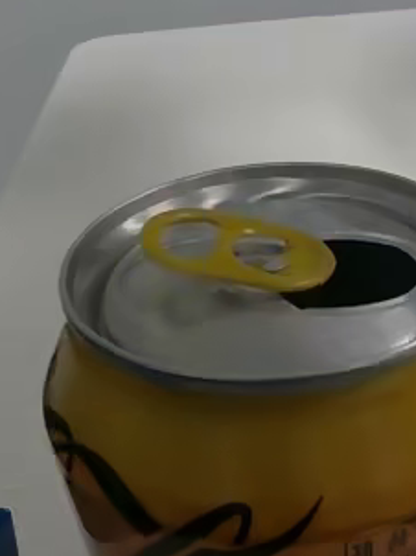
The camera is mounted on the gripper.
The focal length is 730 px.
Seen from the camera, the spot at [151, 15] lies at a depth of 1404 mm.
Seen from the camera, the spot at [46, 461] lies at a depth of 244 mm.
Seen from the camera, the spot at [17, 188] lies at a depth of 458 mm.
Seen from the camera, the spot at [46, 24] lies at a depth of 1417 mm.
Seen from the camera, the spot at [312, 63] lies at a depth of 622 mm.
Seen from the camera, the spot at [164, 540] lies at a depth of 81 mm.
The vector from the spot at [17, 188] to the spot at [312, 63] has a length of 292 mm.
